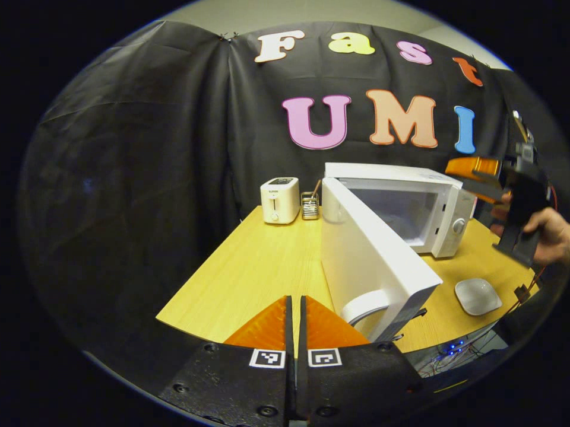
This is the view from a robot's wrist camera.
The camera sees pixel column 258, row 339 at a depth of 8.0 centimeters.
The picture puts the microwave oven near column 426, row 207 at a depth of 40.1 centimeters.
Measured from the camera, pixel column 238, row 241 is 60.9 centimeters away.
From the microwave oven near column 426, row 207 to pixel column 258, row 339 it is 51.3 centimeters.
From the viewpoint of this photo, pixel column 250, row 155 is 86.8 centimeters away.
